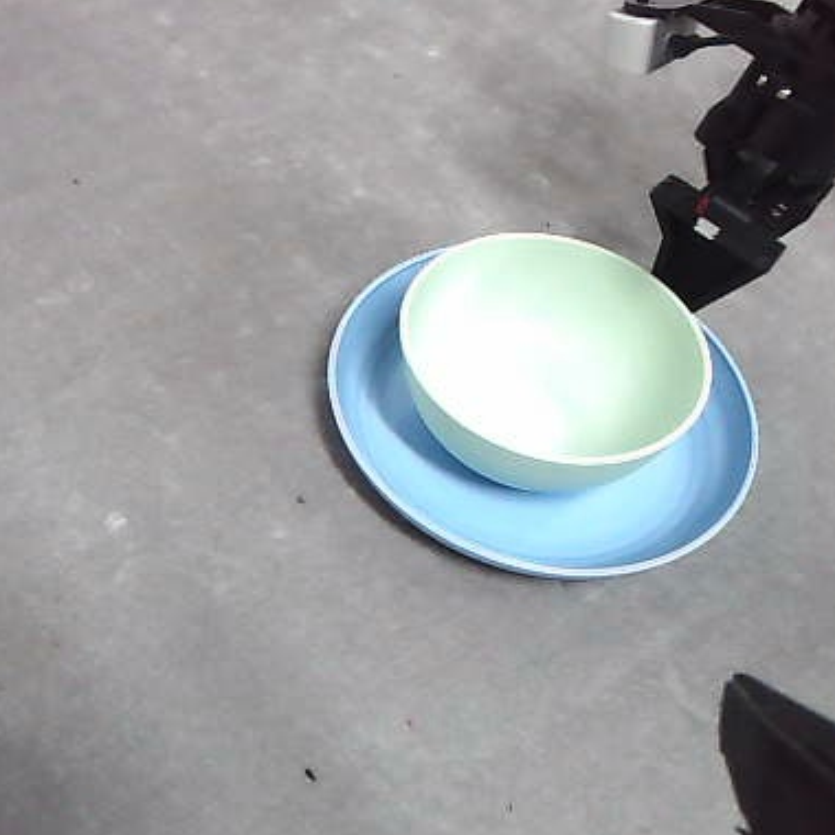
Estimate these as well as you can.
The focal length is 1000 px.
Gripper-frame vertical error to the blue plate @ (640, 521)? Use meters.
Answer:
0.105 down
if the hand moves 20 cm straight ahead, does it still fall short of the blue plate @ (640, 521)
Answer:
Yes
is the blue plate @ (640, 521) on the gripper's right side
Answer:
Yes
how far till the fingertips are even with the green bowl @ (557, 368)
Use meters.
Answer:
0.382
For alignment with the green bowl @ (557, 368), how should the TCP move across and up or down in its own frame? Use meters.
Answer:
0.099 right and 0.057 down
